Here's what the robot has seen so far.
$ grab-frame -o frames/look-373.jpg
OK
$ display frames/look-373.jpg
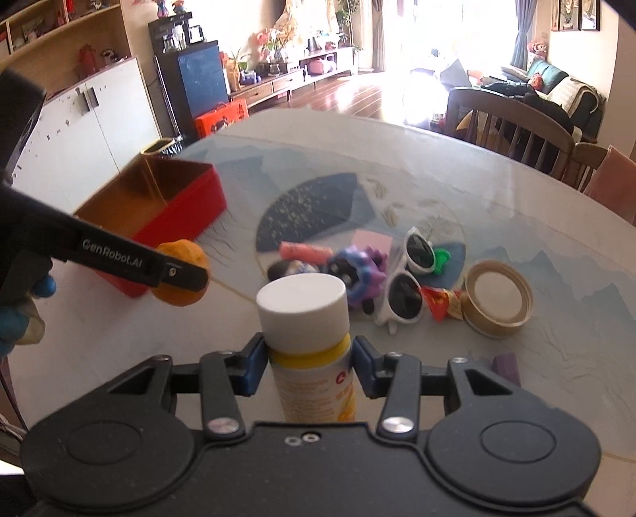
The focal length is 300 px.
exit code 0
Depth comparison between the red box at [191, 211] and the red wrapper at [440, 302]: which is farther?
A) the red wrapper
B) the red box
B) the red box

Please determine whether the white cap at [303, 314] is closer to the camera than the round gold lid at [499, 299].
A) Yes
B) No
A) Yes

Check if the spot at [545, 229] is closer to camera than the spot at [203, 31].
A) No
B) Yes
B) Yes

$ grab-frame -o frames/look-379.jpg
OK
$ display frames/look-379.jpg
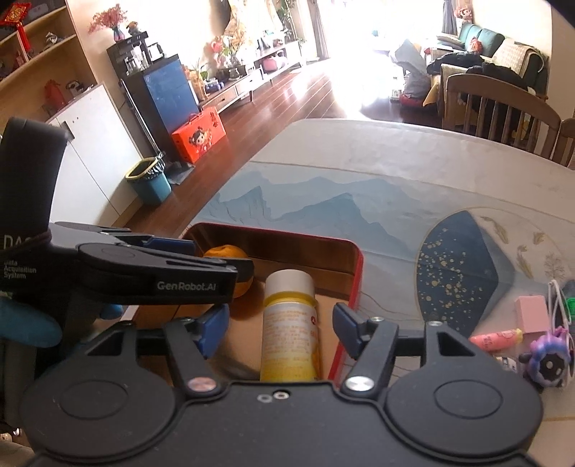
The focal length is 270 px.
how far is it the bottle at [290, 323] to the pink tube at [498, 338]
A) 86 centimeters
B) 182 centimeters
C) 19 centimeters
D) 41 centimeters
C) 19 centimeters

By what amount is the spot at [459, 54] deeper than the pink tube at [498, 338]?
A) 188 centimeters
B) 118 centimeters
B) 118 centimeters

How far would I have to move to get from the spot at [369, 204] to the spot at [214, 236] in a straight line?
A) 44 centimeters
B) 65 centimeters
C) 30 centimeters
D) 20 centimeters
D) 20 centimeters

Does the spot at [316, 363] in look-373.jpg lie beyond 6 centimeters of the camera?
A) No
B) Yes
B) Yes

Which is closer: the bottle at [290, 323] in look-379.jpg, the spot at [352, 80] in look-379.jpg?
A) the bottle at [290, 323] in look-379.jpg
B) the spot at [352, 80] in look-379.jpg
A) the bottle at [290, 323] in look-379.jpg

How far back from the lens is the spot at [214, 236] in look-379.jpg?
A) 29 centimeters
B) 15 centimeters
A) 29 centimeters

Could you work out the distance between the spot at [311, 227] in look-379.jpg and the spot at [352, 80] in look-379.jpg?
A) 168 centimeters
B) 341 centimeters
B) 341 centimeters

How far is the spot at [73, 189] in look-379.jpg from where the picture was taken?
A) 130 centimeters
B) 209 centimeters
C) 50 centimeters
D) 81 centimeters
A) 130 centimeters

